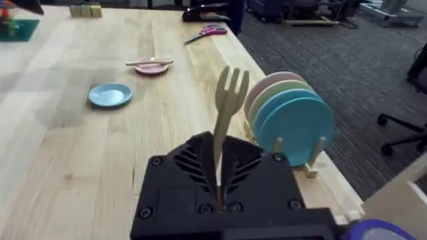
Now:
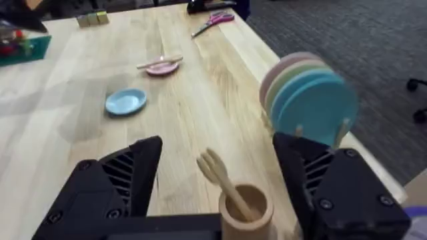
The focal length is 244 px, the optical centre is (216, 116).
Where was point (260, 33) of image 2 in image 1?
[248, 52]
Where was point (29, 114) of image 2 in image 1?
[5, 94]
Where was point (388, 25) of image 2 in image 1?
[366, 62]
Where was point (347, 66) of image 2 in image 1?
[325, 94]
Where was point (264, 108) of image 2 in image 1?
[247, 118]
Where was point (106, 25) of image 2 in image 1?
[99, 19]
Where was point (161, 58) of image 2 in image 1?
[152, 58]
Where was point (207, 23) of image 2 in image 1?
[201, 33]
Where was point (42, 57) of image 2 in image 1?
[26, 40]
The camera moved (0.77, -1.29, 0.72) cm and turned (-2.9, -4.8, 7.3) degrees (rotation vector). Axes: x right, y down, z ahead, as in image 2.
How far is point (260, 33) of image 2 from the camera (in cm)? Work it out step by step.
Same point in image 1: (248, 52)
Lens distortion: small
Without the rotation = (248, 52) rotated by (2.9, 4.8, -7.3) degrees = (260, 33)
Parallax in x = 260 - 260 = 0 px, too small to triangulate
Depth by eye ≈ 273.7 cm
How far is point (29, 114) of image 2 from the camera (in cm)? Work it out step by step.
Same point in image 1: (5, 94)
Lens distortion: small
Without the rotation = (5, 94) rotated by (2.9, 4.8, -7.3) degrees = (36, 107)
Parallax in x = 36 - 29 = 7 px, too small to triangulate
Depth by eye ≈ 47.7 cm
